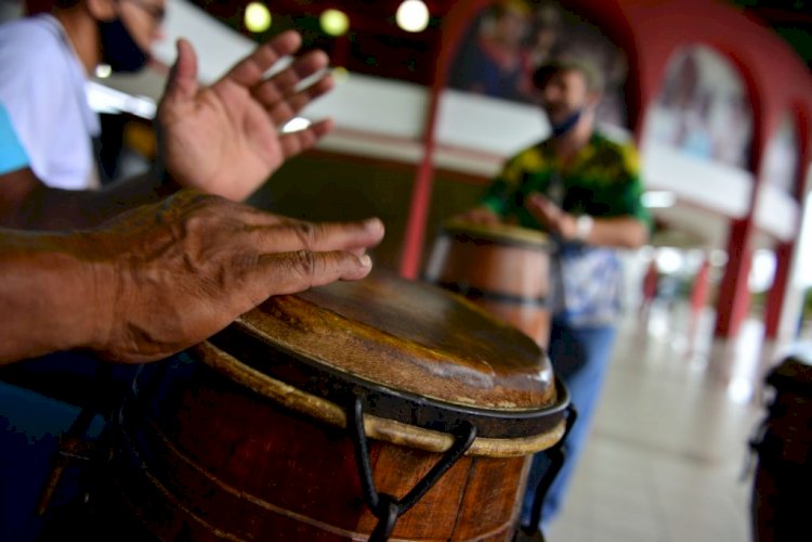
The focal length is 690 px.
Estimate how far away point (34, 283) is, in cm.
56.9
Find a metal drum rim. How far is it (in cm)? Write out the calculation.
Position in the image: (396, 425)
Edges: (192, 350), (559, 438)
Span in the image = √((559 − 192)² + (438 − 350)²) = 377 px
Physical span ≈ 33.7 cm
Depth = focal length × physical span / span in the image = 690 × 33.7 / 377 = 61.7 cm
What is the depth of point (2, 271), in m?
0.561
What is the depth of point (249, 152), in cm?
114.4
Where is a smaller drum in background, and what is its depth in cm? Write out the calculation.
Position in the image: (497, 272)
Edges: (440, 233), (549, 309)
Span in the image = √((549 − 440)² + (309 − 233)²) = 133 px
Physical span ≈ 29.3 cm
Depth = focal length × physical span / span in the image = 690 × 29.3 / 133 = 152.0 cm
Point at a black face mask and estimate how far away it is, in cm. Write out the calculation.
Position in the image: (120, 48)
Edges: (102, 21), (136, 71)
Span in the image = √((136 − 102)² + (71 − 21)²) = 60 px
Physical span ≈ 12.2 cm
Depth = focal length × physical span / span in the image = 690 × 12.2 / 60 = 140.3 cm
